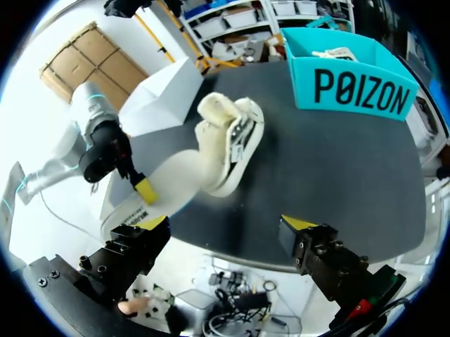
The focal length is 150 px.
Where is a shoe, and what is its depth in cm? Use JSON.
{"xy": [228, 133], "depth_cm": 26.8}
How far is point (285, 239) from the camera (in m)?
0.091
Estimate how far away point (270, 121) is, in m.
0.364
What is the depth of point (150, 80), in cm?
64.0
